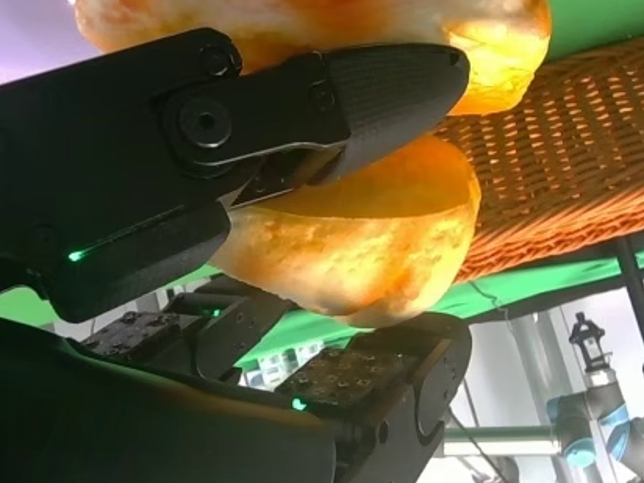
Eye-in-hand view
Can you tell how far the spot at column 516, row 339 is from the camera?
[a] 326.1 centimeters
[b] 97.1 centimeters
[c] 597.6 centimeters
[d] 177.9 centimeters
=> d
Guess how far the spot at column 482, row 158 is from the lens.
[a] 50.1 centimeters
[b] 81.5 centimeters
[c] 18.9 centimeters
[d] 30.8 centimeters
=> d
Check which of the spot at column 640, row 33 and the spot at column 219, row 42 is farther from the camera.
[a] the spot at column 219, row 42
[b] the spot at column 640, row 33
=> b
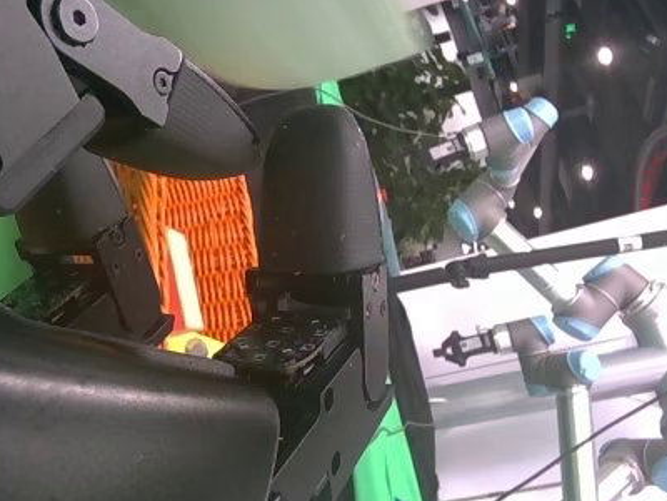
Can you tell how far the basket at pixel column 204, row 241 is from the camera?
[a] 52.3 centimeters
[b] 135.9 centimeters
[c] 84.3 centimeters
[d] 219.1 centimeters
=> a
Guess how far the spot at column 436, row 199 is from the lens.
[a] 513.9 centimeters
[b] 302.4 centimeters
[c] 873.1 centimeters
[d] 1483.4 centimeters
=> a
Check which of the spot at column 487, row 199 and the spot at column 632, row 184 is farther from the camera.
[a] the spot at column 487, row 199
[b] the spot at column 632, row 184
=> b
